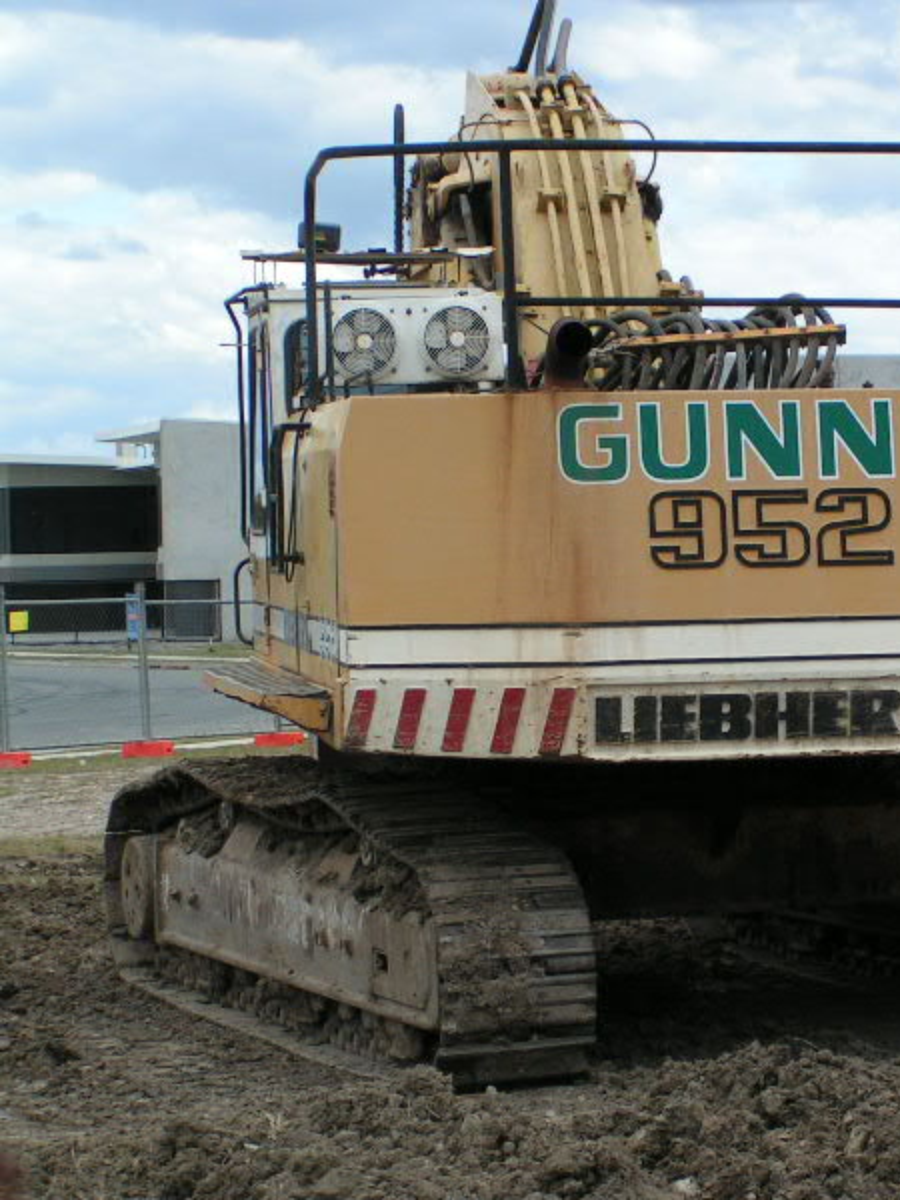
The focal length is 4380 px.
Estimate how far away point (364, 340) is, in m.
18.260
